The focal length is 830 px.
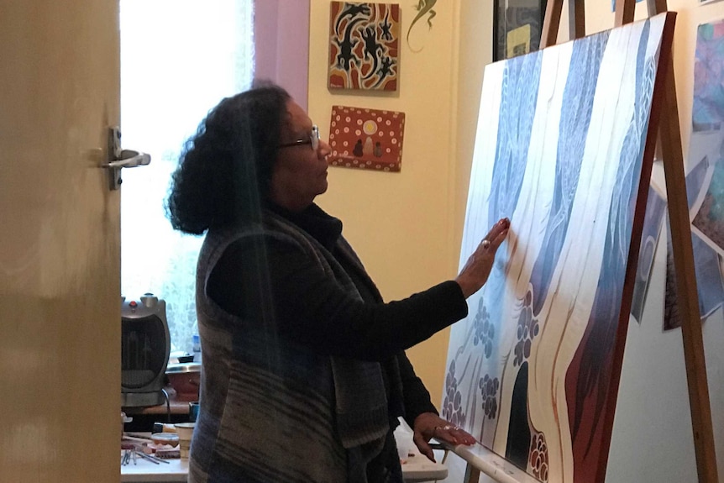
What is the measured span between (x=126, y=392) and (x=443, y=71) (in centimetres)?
144

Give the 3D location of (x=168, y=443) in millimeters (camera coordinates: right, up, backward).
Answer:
(-456, -477, -1947)

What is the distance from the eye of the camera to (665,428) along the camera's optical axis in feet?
4.52

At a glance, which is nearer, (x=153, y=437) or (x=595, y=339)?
(x=595, y=339)

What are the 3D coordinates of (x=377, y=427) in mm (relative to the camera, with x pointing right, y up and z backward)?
(26, -316, -1401)

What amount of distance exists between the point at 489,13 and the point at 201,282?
1.40 metres

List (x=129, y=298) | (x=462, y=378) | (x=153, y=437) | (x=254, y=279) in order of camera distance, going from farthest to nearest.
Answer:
(x=129, y=298)
(x=153, y=437)
(x=462, y=378)
(x=254, y=279)

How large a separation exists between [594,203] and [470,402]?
0.52 m

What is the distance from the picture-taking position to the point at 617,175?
1.14 metres

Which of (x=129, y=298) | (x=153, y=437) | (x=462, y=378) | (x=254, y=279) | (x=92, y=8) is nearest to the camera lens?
(x=92, y=8)

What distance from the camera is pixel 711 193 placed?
1.27m

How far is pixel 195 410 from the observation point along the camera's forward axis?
2.15 metres

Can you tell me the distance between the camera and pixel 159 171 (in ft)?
8.80

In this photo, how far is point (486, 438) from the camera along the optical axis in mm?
1456

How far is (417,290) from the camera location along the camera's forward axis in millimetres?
2828

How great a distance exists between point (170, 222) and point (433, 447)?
0.66 metres

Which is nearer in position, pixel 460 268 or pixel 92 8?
pixel 92 8

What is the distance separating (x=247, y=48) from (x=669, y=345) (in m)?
1.75

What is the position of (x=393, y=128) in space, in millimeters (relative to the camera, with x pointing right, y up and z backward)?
(105, 378, -2758)

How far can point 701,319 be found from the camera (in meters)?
1.29

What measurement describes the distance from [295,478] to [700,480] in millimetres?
620

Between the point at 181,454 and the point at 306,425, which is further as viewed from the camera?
the point at 181,454

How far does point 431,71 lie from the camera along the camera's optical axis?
9.12 feet
